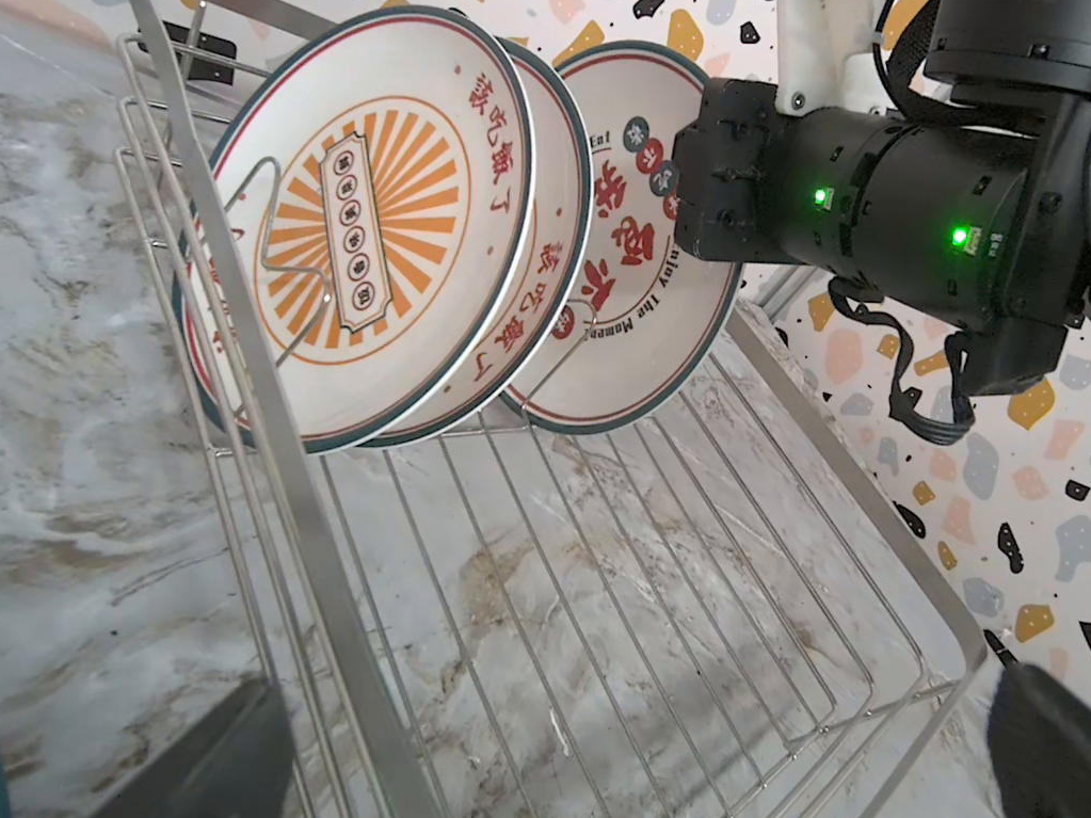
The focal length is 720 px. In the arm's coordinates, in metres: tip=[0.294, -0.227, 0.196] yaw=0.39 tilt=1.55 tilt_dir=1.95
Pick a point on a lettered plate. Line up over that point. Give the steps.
Lettered plate: pixel (626, 301)
Spot straight below the gripper: below the picture
Offset right in the picture ≈ 0.051 m
Offset up in the picture ≈ 0.287 m
Picture right, in the arm's axes = (cos(yaw), sin(yaw)) = (cos(0.39), sin(0.39)) = (0.925, 0.380)
Picture up, in the arm's axes = (-sin(yaw), cos(yaw)) = (-0.380, 0.925)
Move = offset right · picture right + offset up · picture up = 0.051 · (0.925, 0.380) + 0.287 · (-0.380, 0.925) = (-0.062, 0.285) m
Target = tip + move = (0.294, -0.227) + (-0.062, 0.285) = (0.232, 0.058) m
Length of the move = √((-0.062)² + 0.285²) = 0.292 m
Lined up to begin with (within 0.02 m)? 0.292 ≥ 0.02, so no
